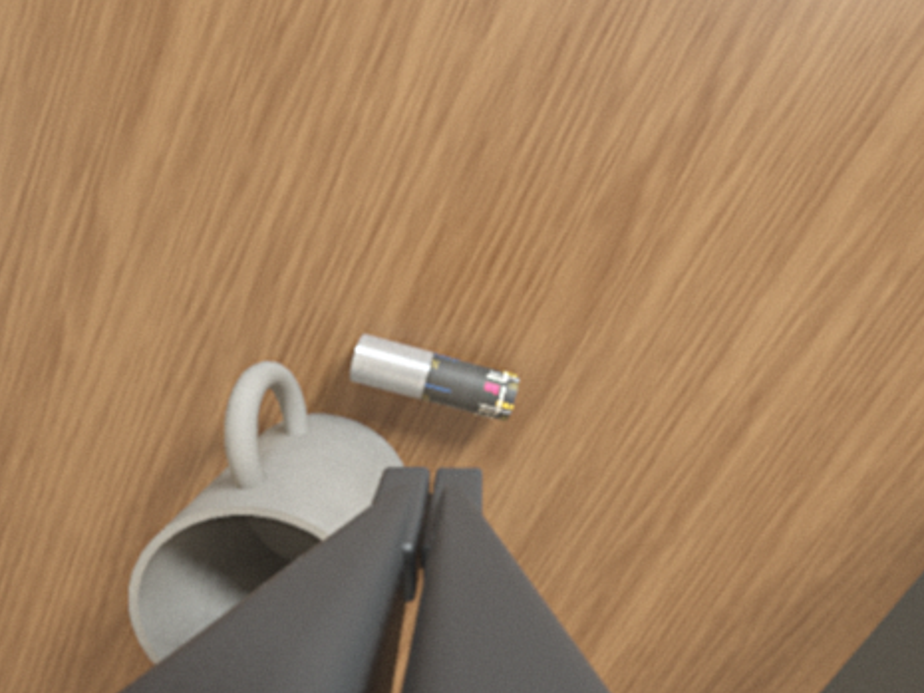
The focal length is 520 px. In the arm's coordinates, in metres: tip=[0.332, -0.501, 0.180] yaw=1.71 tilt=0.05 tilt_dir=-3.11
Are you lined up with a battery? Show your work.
Battery: pixel (434, 378)
Going straight down, the gripper lands at: (461, 338)
Offset right in the image ≈ -0.011 m
Offset up in the image ≈ -0.013 m
Image right, in the arm's axes = (cos(yaw), sin(yaw)) = (cos(1.71), sin(1.71)) = (-0.139, 0.990)
Image up, in the arm's axes = (-sin(yaw), cos(yaw)) = (-0.990, -0.139)
Move = offset right · image right + offset up · image up = -0.011 · (-0.139, 0.990) + (-0.013) · (-0.990, -0.139) = (0.014, -0.009) m
New position = tip + move = (0.332, -0.501) + (0.014, -0.009) = (0.346, -0.510) m
Distance to move = √(0.014² + (-0.009)²) = 0.017 m
Lined up (within 0.02 m)? 0.017 < 0.02, so yes
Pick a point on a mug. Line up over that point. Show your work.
Mug: pixel (253, 549)
Going straight down, the gripper lands at: (461, 338)
Offset right in the image ≈ -0.099 m
Offset up in the image ≈ -0.100 m
Image right, in the arm's axes = (cos(yaw), sin(yaw)) = (cos(1.71), sin(1.71)) = (-0.139, 0.990)
Image up, in the arm's axes = (-sin(yaw), cos(yaw)) = (-0.990, -0.139)
Move = offset right · image right + offset up · image up = -0.099 · (-0.139, 0.990) + (-0.100) · (-0.990, -0.139) = (0.113, -0.084) m
New position = tip + move = (0.332, -0.501) + (0.113, -0.084) = (0.445, -0.585) m
Distance to move = √(0.113² + (-0.084)²) = 0.141 m
Lined up to begin with (within 0.02 m)? 0.141 ≥ 0.02, so no
